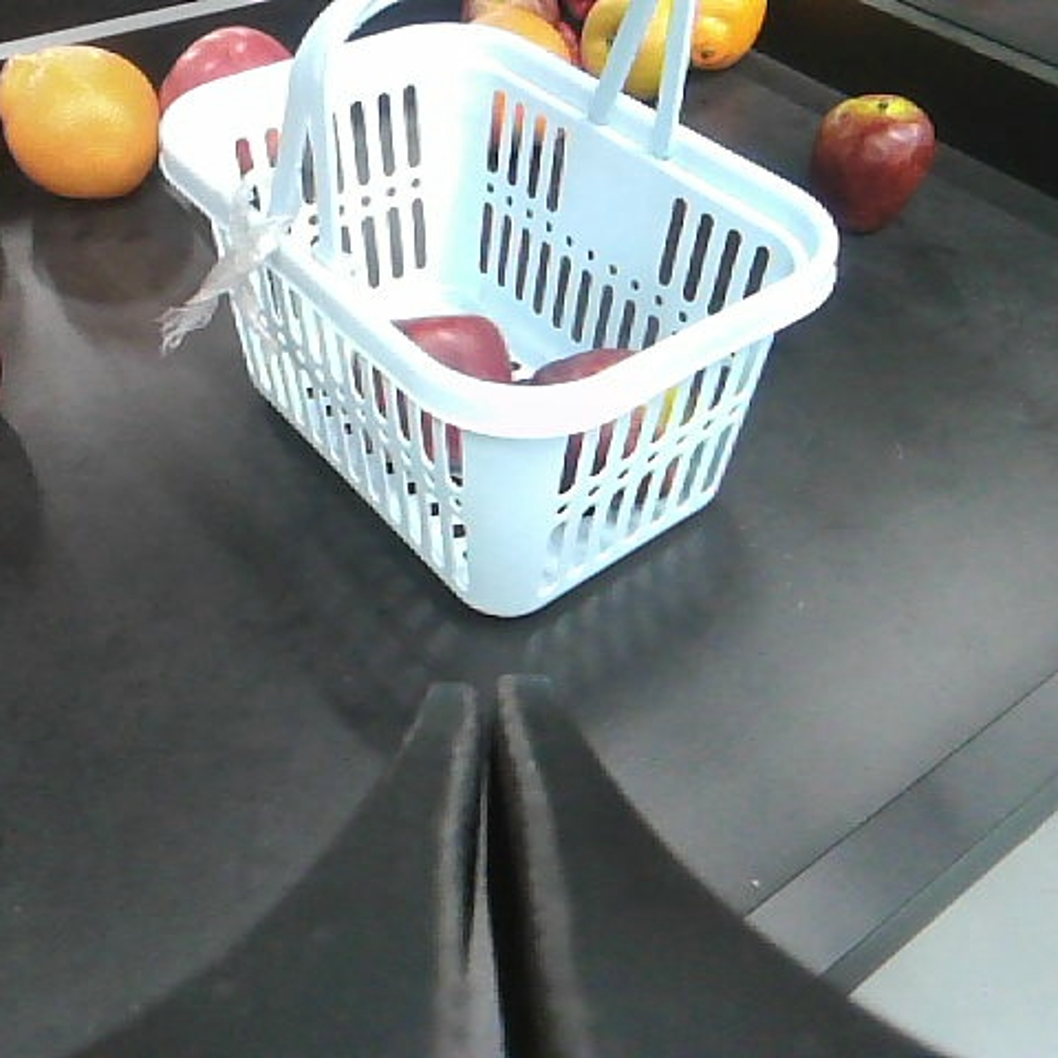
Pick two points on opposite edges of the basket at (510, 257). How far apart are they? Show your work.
Real span ≈ 23.5 cm
Opposite edges: (278, 409), (699, 135)
Span in the image = √((699 − 278)² + (409 − 135)²) = 502 px
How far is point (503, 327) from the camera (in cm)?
61.3
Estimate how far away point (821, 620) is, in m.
0.48
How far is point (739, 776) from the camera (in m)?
0.43
